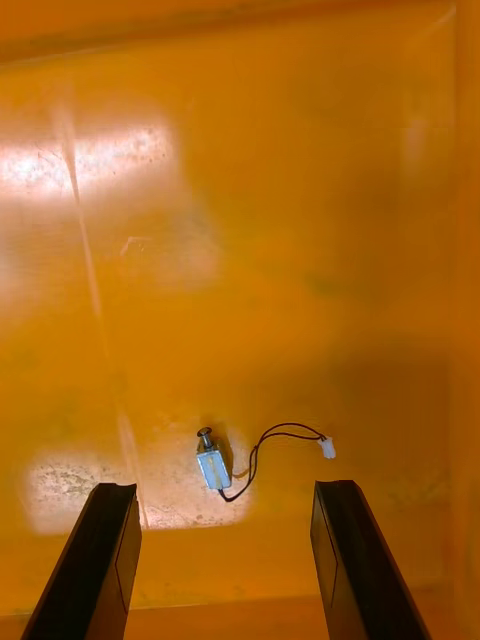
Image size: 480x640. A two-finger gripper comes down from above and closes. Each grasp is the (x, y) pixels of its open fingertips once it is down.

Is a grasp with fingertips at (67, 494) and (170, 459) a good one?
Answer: No

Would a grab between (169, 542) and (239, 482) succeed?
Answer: No

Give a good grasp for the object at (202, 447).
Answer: [[179, 460], [248, 445]]

